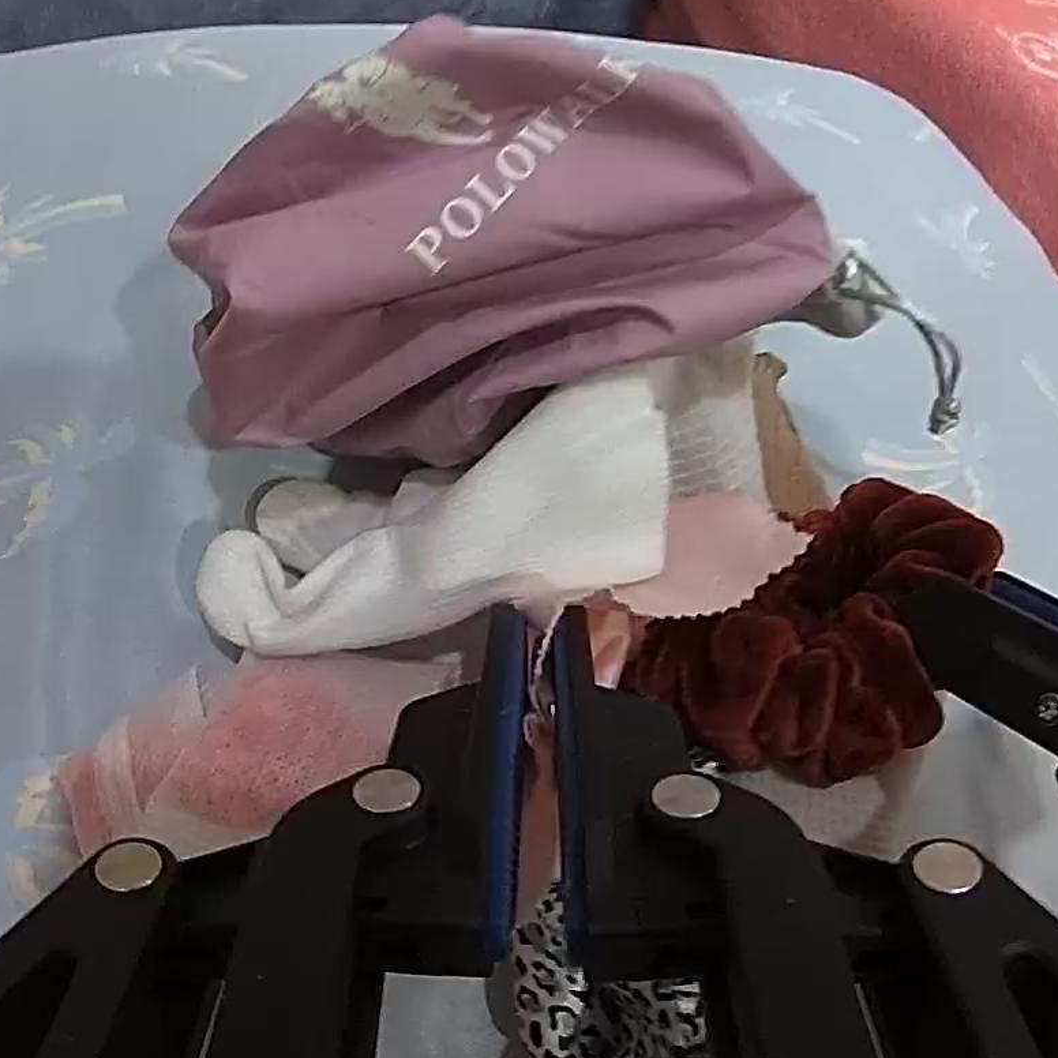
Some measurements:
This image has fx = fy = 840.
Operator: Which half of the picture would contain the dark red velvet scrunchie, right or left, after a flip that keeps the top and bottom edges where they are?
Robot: Left
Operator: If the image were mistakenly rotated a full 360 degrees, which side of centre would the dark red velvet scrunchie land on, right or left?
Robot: Right
